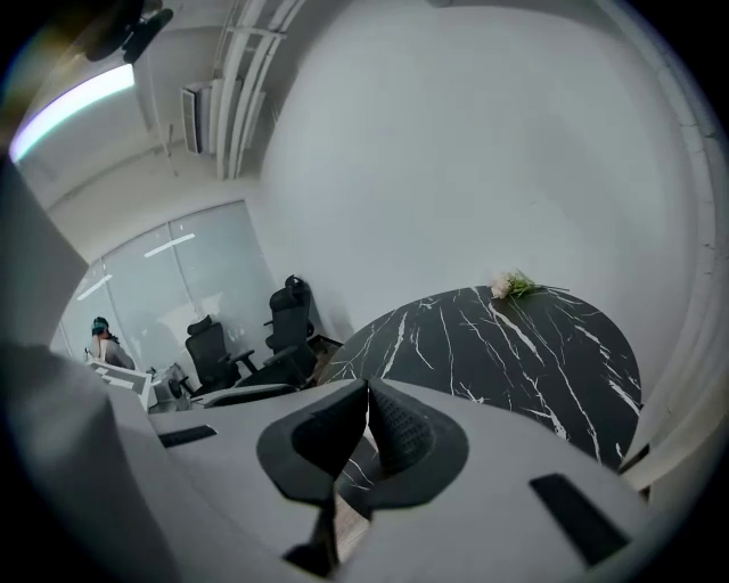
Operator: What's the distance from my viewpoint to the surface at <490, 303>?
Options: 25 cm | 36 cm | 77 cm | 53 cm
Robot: 53 cm
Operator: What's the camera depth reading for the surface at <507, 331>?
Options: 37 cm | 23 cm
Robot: 37 cm
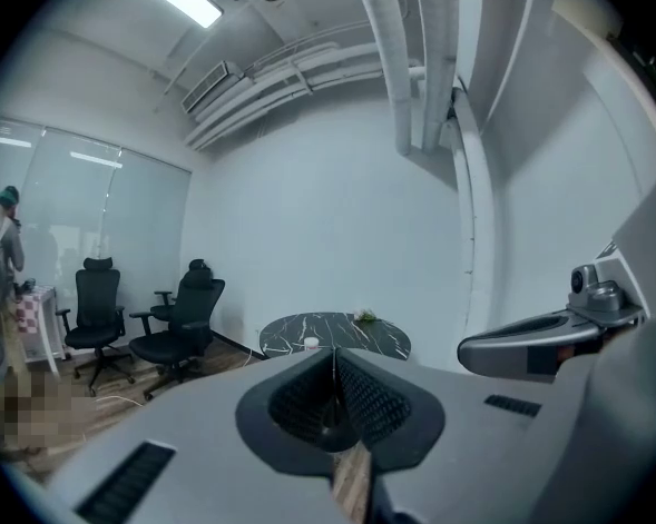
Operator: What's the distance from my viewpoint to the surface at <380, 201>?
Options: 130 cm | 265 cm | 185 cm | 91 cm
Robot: 130 cm
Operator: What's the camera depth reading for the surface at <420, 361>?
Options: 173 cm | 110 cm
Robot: 110 cm
